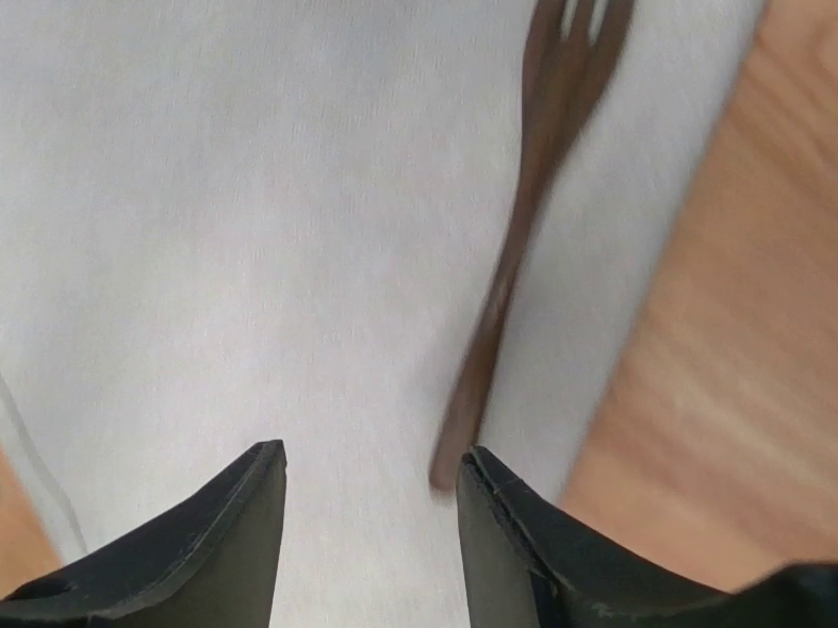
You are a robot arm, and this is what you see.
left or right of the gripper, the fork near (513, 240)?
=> right
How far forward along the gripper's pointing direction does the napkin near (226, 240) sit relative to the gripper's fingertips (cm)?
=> about 8.9cm
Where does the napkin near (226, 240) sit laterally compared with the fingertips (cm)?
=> 4.5cm to the left
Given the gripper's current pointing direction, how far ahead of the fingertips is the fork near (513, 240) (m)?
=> about 0.070m
